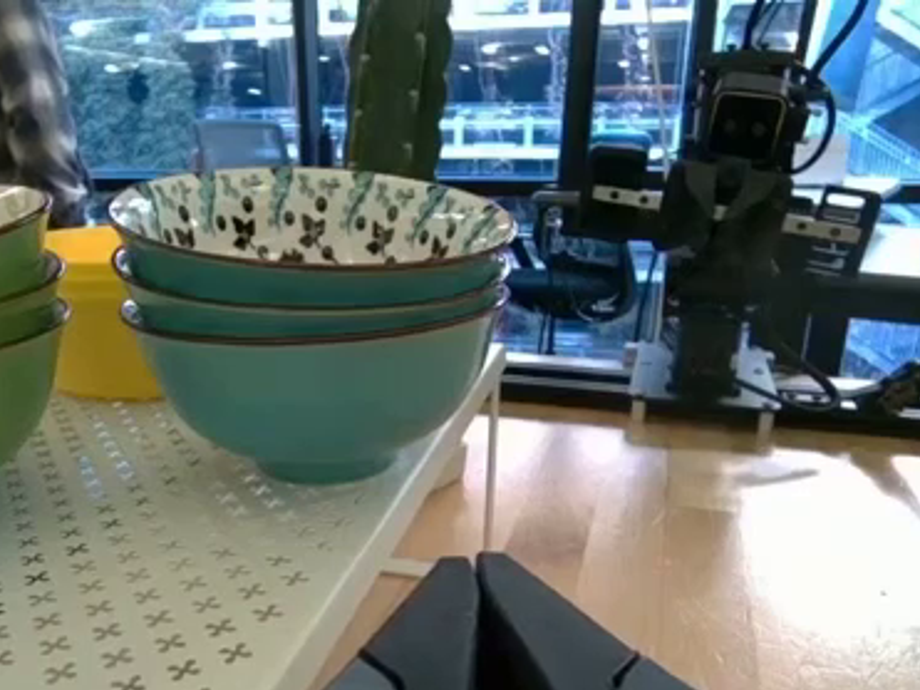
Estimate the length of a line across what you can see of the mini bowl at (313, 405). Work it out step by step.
Actual size ~ 8.8 cm
Edge pixels: (165, 394), (470, 384)
Size in the image = sqrt((470 - 165)**2 + (394 - 384)**2) = 305 px
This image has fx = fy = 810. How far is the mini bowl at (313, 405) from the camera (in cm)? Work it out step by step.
Distance = focal length * actual size / size in the image = 810 * 8.8 / 305 = 23.4 cm
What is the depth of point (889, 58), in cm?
300.1
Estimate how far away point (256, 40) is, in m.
3.349
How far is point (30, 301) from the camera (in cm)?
20.5
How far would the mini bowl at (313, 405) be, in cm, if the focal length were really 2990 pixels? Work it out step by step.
Distance = focal length * actual size / size in the image = 2990 * 8.8 / 305 = 86.3 cm
